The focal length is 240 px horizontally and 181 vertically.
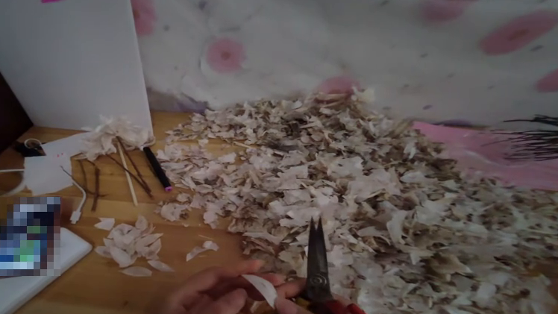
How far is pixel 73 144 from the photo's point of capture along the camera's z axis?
40.8 cm

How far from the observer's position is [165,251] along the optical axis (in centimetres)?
28.6

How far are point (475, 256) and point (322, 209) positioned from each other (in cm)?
19.7

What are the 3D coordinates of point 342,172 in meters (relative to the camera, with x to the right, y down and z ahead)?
(0.099, 0.038, 0.454)

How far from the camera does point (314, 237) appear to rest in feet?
0.71

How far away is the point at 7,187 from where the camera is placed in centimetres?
29.1

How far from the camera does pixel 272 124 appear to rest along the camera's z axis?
0.55 m

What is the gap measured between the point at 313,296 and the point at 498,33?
61.0 cm

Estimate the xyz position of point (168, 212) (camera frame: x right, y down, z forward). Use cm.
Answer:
(-17.2, 11.4, 33.3)

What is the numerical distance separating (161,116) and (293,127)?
31.5 cm

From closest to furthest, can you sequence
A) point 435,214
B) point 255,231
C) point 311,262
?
point 311,262 → point 255,231 → point 435,214

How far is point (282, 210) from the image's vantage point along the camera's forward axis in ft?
1.17

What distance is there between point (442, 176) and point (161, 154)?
0.52m

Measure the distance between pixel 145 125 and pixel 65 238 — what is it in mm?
298

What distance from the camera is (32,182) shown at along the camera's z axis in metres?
0.31

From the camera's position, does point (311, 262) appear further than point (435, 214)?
No

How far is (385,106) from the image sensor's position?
65.4cm

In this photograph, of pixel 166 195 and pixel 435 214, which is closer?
pixel 166 195

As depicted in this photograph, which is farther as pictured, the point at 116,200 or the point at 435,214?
the point at 435,214

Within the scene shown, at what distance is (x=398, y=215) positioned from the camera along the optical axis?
0.37 meters

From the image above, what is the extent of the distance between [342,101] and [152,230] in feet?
1.69

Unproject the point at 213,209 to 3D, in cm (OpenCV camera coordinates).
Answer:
(-10.3, 11.1, 36.3)

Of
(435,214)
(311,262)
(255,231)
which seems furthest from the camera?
(435,214)
